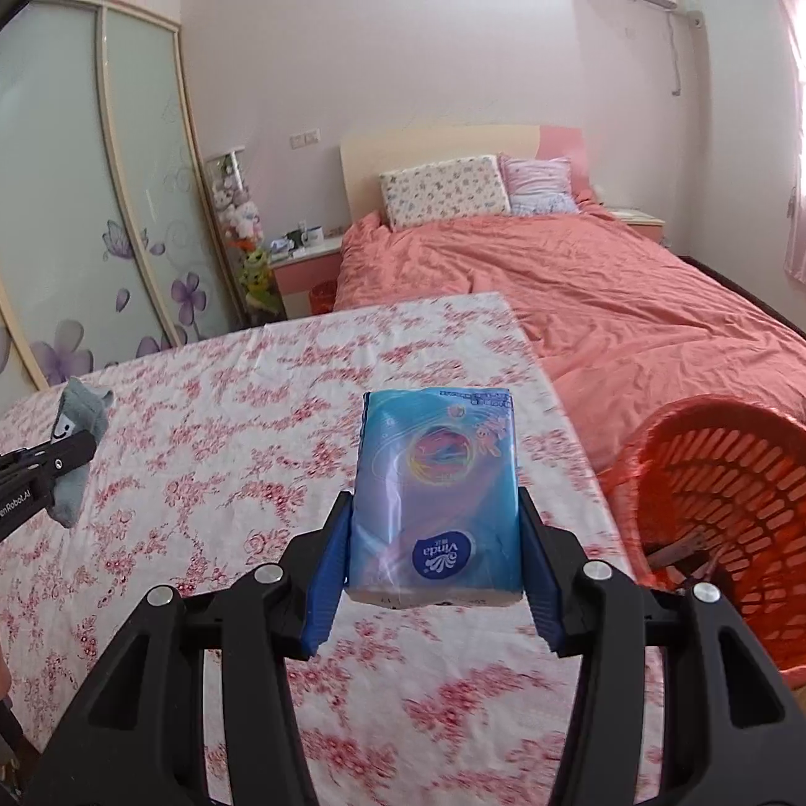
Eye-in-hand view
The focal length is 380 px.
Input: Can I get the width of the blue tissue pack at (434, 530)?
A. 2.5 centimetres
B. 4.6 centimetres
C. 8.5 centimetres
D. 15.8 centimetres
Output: B. 4.6 centimetres
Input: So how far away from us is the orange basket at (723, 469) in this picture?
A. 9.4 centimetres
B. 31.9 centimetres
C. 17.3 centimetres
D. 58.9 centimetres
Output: B. 31.9 centimetres
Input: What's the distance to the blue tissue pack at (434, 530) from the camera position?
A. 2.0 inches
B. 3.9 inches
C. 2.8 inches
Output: B. 3.9 inches
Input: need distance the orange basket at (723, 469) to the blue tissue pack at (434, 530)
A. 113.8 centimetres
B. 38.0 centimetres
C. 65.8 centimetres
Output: B. 38.0 centimetres
